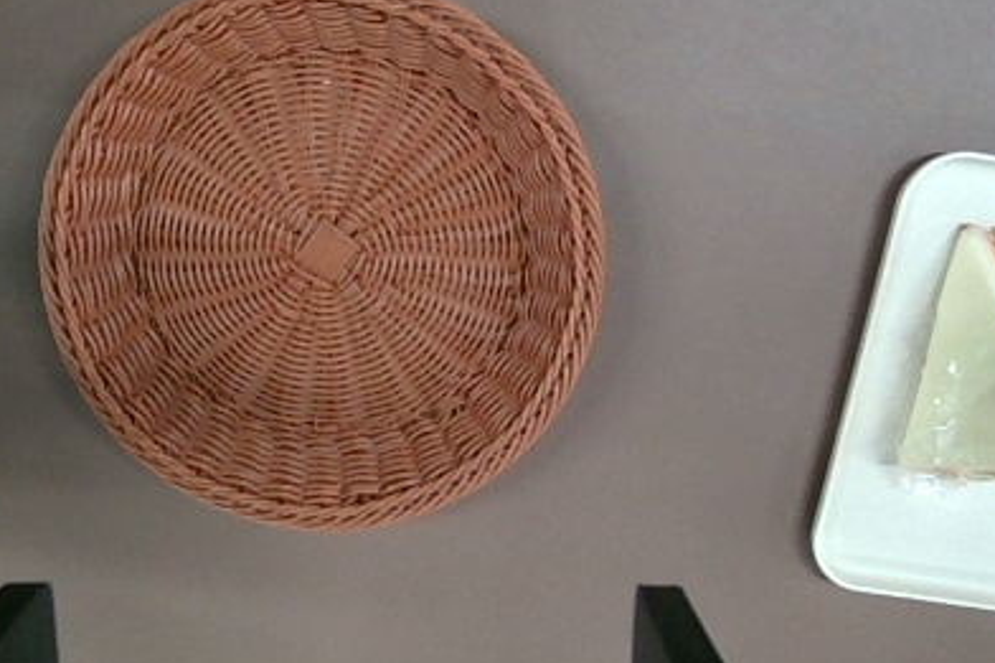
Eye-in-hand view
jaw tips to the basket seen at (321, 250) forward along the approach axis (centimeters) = 39.5
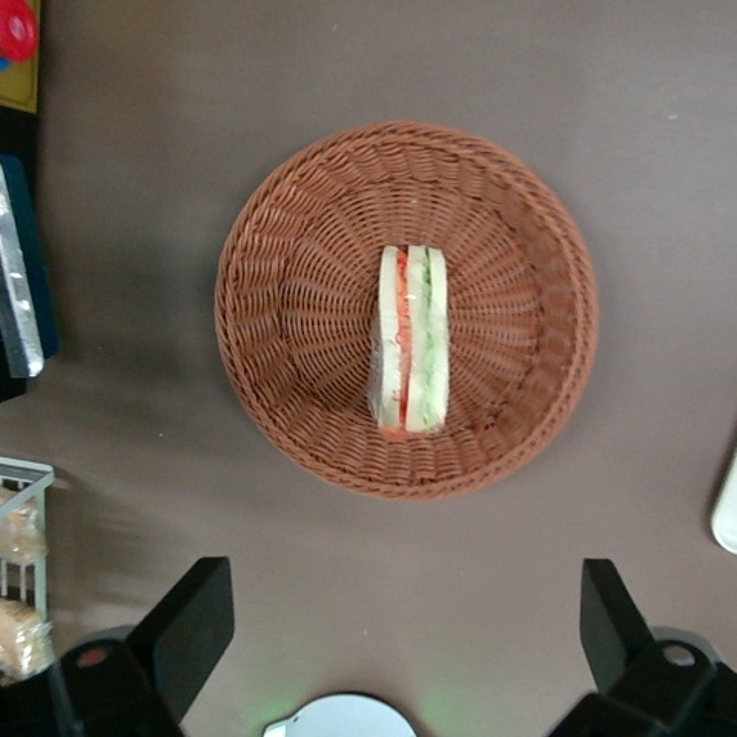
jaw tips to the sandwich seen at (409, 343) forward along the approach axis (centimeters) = 27.5
